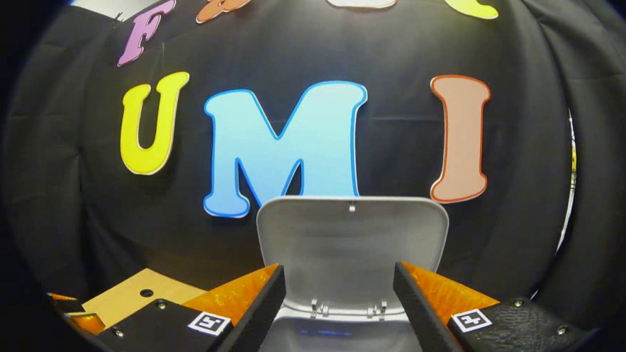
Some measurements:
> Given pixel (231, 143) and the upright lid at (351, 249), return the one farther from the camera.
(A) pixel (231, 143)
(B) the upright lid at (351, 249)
A
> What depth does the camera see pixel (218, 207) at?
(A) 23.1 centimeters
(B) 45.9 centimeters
B
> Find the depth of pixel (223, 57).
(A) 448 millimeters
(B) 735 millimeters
A
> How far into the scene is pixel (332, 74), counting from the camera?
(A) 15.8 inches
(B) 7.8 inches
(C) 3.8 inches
A
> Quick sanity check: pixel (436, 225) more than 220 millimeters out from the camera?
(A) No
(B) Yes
A
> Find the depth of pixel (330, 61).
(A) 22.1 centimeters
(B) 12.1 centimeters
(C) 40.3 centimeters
C
